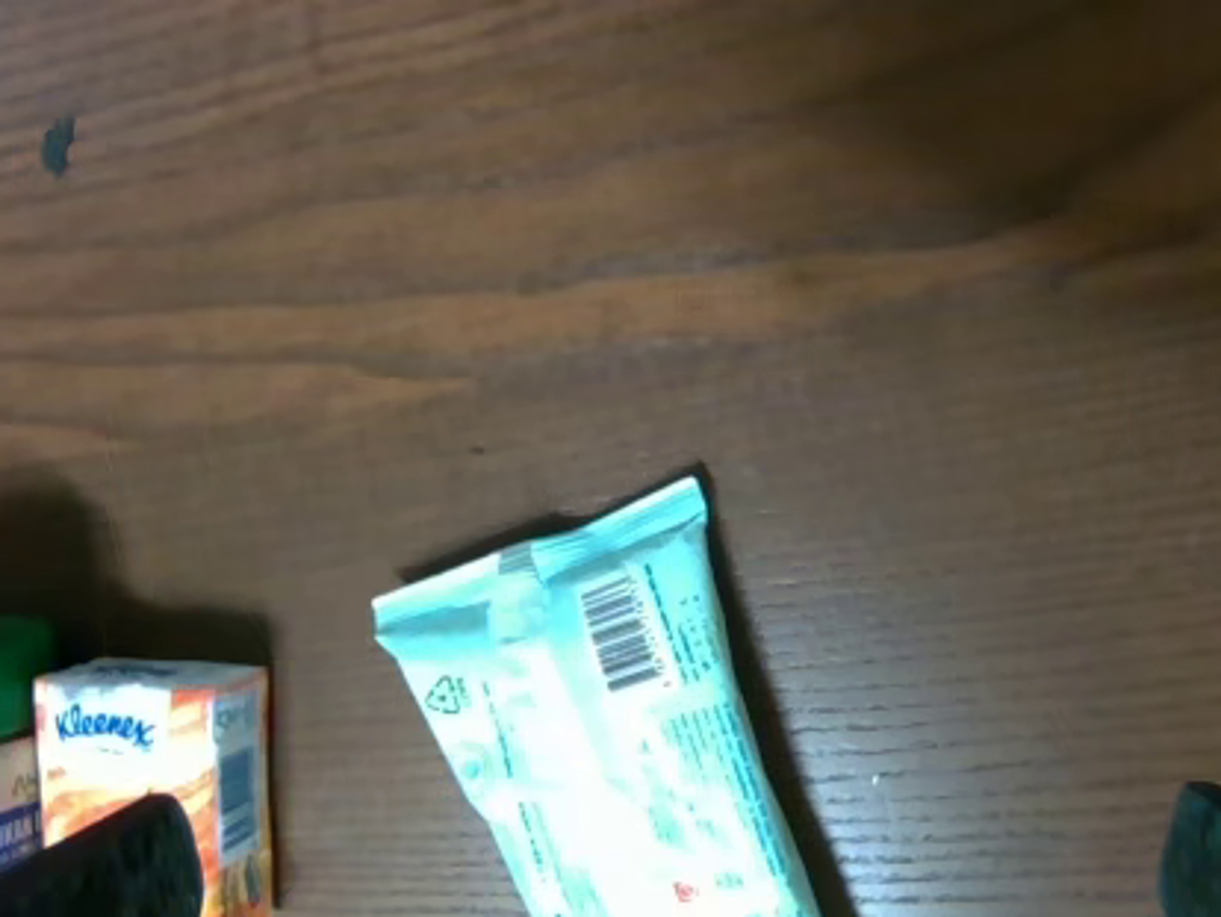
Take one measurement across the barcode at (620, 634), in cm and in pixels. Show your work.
True span ≈ 2.3 cm
Edges: (604, 585), (636, 683)
Span in pixels = √((636 - 604)² + (683 - 585)²) = 103 px
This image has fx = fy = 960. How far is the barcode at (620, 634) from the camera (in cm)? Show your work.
Depth = focal length × true span / span in pixels = 960 × 2.3 / 103 = 21.4 cm
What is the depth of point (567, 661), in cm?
21.3
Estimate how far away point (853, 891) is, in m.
0.224
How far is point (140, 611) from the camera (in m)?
0.264
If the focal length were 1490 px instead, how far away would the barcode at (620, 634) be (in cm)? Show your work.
Depth = focal length × true span / span in pixels = 1490 × 2.3 / 103 = 33.3 cm
